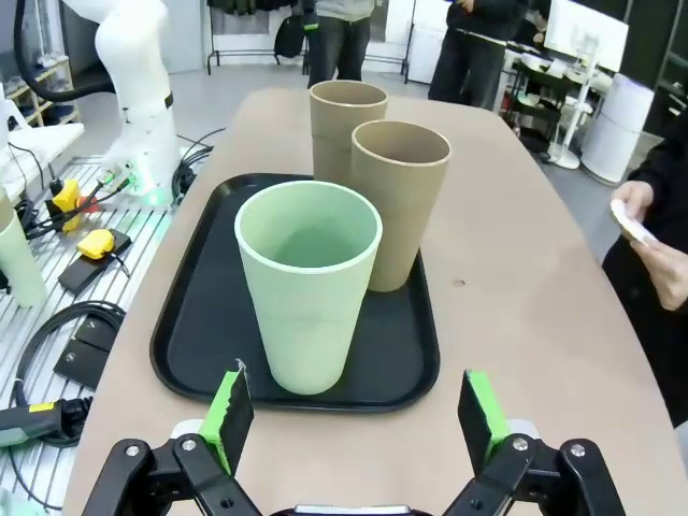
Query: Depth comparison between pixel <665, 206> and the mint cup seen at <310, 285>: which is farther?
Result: Pixel <665, 206>.
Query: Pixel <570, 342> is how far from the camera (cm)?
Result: 37.9cm.
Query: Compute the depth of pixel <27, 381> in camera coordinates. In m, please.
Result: 0.419m.
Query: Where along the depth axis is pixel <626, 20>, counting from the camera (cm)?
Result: 294.1cm.
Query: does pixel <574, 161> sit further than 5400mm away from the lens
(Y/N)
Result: N.
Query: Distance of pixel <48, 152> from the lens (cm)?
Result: 76.1cm.
